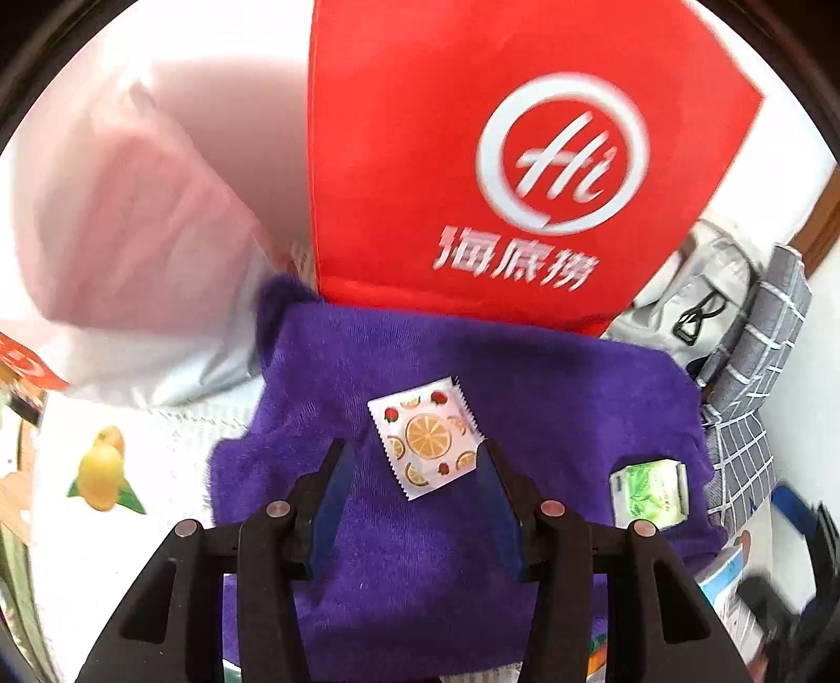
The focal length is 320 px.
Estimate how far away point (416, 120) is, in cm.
9.9
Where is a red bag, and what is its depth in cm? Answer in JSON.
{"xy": [514, 162], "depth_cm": 11.4}
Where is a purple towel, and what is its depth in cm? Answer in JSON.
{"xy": [415, 596], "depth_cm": 14.9}
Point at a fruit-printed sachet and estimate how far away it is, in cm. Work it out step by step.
Pixel: (430, 435)
Edges: (410, 389), (449, 481)
Apparent size = sqrt((449 - 410)^2 + (481 - 389)^2) = 100 px
True size: about 6.4 cm
Depth = focal length * true size / apparent size = 320 * 6.4 / 100 = 20.5 cm
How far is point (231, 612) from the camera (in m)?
0.101
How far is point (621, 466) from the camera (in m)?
0.211
